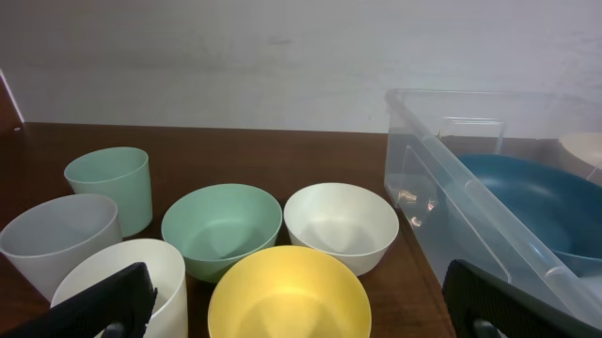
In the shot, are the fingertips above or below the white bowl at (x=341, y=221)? below
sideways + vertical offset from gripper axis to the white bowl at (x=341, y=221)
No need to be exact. right 5 centimetres / down 15 centimetres
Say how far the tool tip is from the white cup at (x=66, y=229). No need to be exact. 28 centimetres
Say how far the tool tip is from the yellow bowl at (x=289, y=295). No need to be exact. 21 centimetres
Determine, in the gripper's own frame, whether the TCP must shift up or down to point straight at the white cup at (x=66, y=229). down
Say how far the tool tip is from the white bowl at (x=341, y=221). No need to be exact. 29 centimetres
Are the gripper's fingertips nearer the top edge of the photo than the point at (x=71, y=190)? no
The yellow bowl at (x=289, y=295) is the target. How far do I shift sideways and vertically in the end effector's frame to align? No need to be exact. left 1 centimetre, then down 16 centimetres
